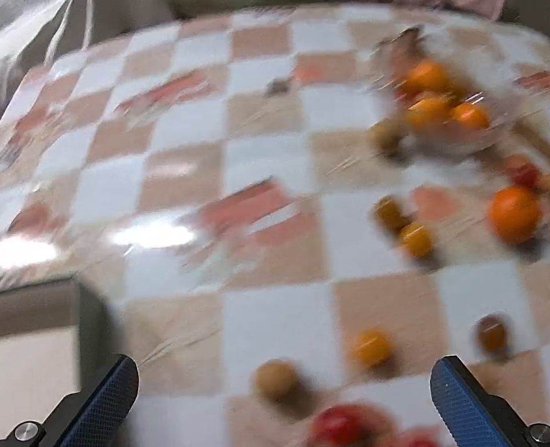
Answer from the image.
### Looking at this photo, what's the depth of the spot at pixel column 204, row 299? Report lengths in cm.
It's roughly 20.6cm from the lens.

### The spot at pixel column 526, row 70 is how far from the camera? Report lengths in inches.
Roughly 12.4in.

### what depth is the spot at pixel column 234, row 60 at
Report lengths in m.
The camera is 0.340m from the spot at pixel column 234, row 60.

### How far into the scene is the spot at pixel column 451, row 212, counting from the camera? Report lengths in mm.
Somewhere near 223mm.

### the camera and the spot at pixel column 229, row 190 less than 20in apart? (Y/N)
Y

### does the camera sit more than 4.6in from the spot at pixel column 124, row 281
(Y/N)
Y

